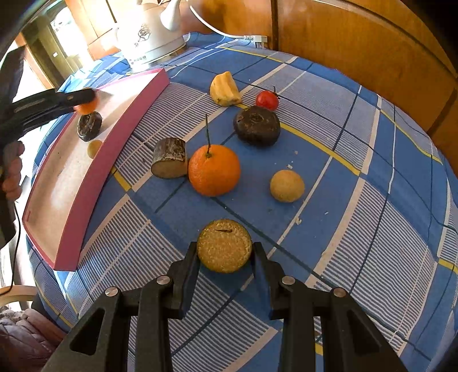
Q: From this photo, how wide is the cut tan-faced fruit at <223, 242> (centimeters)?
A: 3.3 cm
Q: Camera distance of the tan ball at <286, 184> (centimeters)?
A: 12.5 cm
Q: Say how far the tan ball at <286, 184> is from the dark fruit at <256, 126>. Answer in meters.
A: 0.061 m
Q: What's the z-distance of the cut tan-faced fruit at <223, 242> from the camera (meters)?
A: 0.103 m
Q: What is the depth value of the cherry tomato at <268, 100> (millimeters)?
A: 163 mm
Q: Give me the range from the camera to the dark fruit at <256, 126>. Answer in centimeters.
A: 14.6 cm
